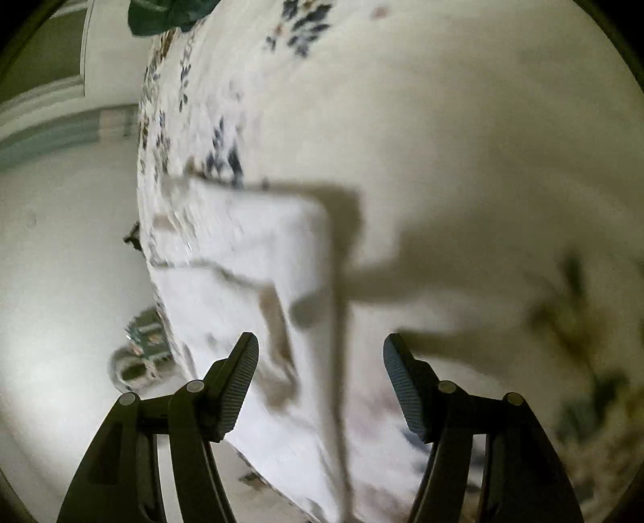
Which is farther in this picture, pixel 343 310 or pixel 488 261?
pixel 343 310

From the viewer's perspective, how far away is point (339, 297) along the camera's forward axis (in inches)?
5.20

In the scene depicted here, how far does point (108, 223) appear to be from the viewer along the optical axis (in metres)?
1.399

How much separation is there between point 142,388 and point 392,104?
6.781 feet

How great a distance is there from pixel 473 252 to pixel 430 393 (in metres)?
0.051

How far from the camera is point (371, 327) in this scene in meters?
0.122

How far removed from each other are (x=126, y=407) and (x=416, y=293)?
4.71 inches

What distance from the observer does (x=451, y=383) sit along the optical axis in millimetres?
67

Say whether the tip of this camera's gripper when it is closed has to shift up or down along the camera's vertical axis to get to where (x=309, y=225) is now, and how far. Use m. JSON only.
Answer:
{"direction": "up", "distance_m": 0.060}

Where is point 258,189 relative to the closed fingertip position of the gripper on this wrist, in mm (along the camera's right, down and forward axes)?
(-43, -92, 32)

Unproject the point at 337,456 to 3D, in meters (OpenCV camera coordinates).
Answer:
(0.015, 0.159, 0.170)

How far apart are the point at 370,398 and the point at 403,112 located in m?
0.149

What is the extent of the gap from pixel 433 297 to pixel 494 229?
0.123 ft

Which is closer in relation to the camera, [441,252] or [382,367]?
[441,252]

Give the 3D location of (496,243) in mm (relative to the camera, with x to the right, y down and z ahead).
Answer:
(61, -9, 71)

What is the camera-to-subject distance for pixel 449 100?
6.6cm

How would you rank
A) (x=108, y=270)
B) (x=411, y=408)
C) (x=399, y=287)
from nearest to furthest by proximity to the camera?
(x=411, y=408)
(x=399, y=287)
(x=108, y=270)

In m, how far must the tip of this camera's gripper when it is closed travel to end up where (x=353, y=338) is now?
0.018

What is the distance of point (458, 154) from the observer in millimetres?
72

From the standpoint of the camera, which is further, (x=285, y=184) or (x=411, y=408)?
(x=285, y=184)

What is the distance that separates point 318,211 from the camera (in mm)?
125

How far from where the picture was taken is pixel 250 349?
11.1 centimetres

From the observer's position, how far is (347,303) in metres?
0.129

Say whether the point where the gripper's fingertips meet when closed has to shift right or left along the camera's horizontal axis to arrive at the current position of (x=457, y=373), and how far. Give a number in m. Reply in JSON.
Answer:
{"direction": "right", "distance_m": 0.060}

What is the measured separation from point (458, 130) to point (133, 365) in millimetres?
2078

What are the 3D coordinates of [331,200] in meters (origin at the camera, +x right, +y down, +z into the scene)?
(0.006, -0.035, 0.120)

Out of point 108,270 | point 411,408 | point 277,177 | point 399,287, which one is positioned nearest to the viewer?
point 411,408
